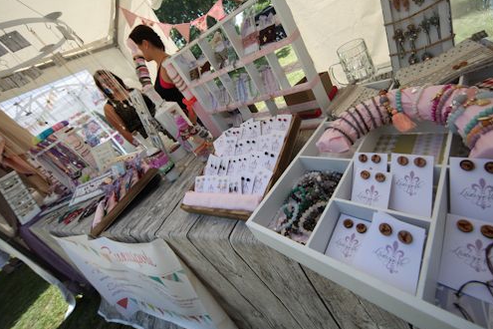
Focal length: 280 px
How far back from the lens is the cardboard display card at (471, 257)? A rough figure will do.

The camera is 259 mm from the cardboard display card at (471, 257).

